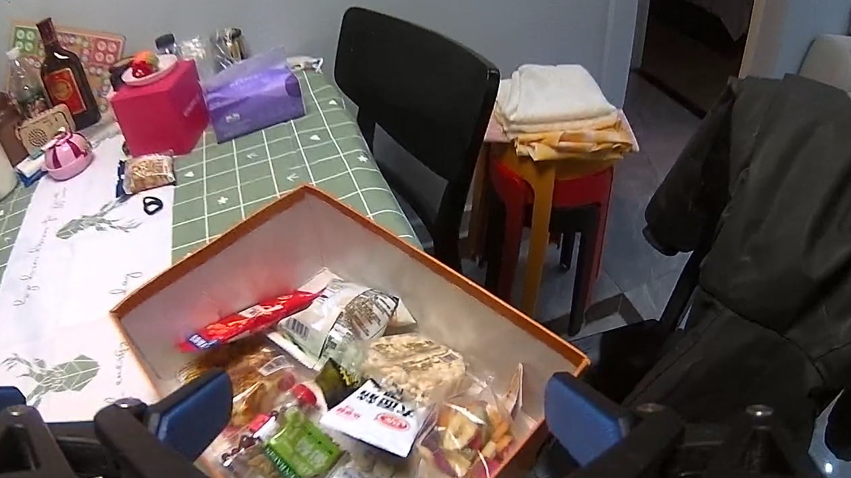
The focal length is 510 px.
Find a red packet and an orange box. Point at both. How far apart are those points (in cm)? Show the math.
Red packet: at (254, 322), depth ≈ 42.4 cm
Orange box: at (184, 274), depth ≈ 40.2 cm
Difference in the image plane ≈ 7.1 cm
Depth difference = 42.4 − 40.2 = 2.2 cm
Distance = √(difference in the image plane² + depth difference²) = √(7.1² + 2.2²) = 7.4 cm
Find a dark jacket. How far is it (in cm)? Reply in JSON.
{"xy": [802, 233], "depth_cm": 40.1}
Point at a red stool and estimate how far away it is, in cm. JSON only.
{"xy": [560, 200], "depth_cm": 100.9}
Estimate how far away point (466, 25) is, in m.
1.08
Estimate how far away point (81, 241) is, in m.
0.62
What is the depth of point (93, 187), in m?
0.71
